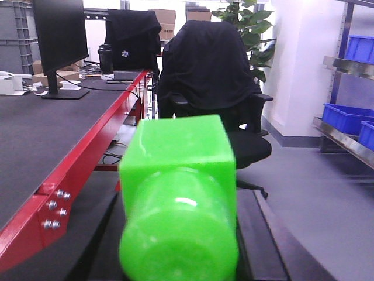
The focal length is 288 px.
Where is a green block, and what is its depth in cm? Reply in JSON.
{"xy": [178, 222], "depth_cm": 7.5}
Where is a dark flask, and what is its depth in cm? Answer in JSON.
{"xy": [106, 58], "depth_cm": 173.3}
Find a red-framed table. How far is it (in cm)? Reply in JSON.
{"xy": [88, 159], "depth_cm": 85.0}
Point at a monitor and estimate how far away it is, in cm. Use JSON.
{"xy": [59, 41], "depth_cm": 122.1}
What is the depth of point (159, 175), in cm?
8.7
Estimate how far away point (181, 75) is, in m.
1.774
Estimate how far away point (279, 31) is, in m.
2.692
